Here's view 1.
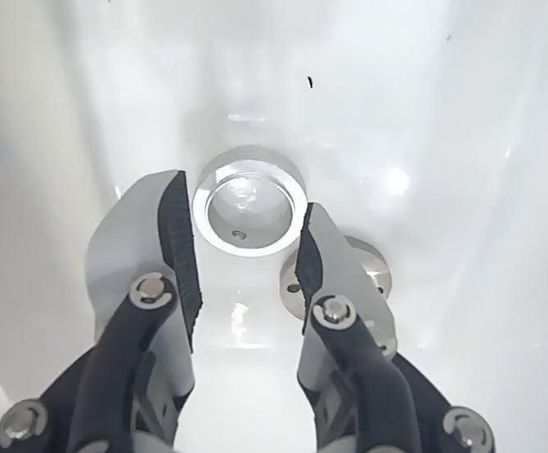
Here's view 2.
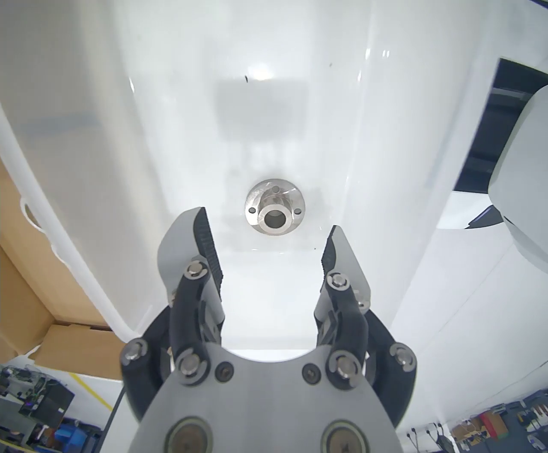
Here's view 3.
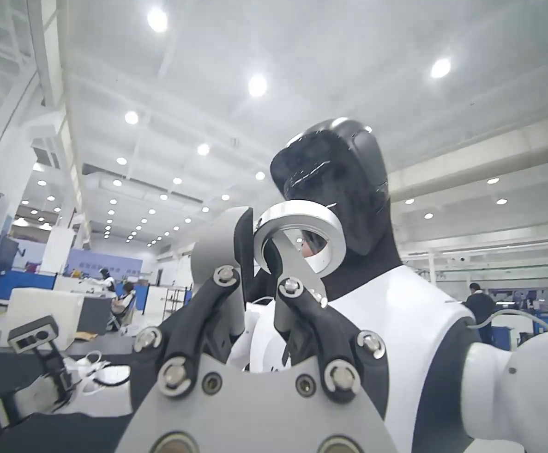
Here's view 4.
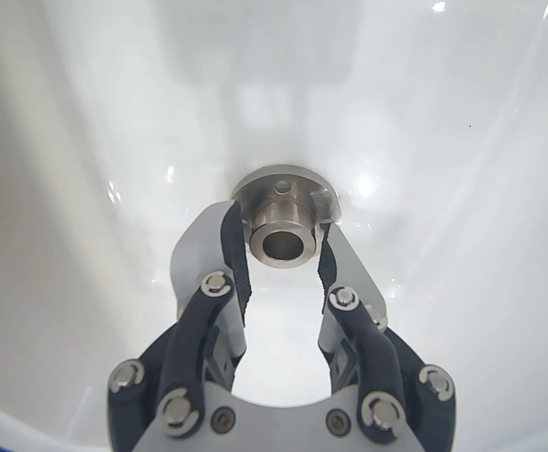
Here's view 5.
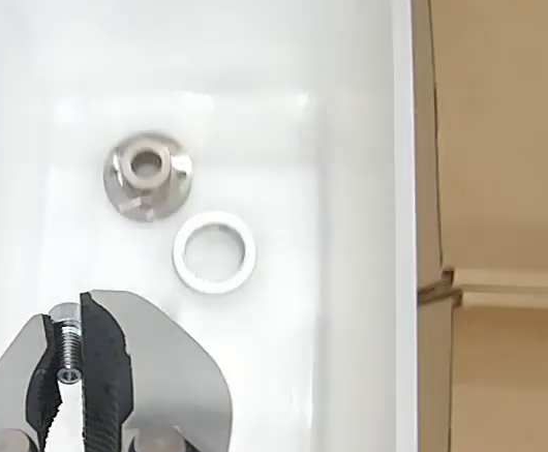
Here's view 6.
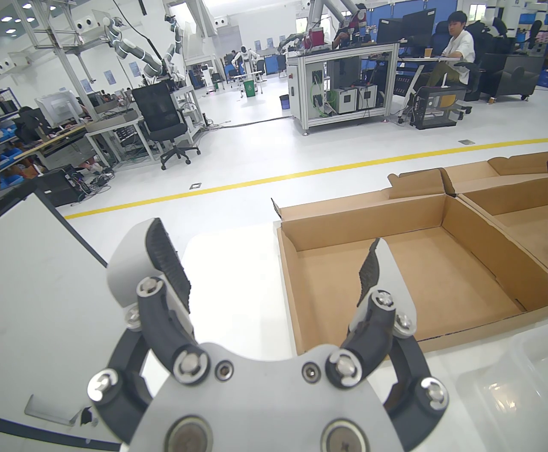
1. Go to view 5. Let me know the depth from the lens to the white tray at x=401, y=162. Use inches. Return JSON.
{"estimate_in": 10.2}
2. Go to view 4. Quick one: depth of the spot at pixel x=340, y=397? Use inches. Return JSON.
{"estimate_in": 2.6}
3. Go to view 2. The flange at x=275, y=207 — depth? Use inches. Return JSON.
{"estimate_in": 6.8}
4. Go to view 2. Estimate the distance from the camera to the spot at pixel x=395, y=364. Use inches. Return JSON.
{"estimate_in": 2.6}
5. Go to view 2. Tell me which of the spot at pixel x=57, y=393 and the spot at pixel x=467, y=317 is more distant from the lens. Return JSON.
{"estimate": "spot at pixel x=57, y=393"}
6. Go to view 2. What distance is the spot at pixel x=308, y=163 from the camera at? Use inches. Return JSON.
{"estimate_in": 6.8}
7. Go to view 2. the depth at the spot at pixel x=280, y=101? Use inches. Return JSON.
{"estimate_in": 5.9}
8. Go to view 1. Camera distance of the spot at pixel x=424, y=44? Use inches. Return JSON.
{"estimate_in": 5.7}
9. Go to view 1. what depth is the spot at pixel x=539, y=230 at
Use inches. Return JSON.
{"estimate_in": 7.5}
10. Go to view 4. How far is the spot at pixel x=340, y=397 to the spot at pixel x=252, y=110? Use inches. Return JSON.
{"estimate_in": 5.1}
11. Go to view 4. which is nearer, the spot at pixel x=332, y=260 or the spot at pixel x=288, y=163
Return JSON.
{"estimate": "spot at pixel x=332, y=260"}
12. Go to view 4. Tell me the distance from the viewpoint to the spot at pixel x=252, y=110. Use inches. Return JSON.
{"estimate_in": 5.5}
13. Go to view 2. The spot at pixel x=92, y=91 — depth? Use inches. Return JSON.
{"estimate_in": 5.5}
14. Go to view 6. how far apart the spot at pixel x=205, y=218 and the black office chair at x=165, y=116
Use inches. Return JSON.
{"estimate_in": 76.7}
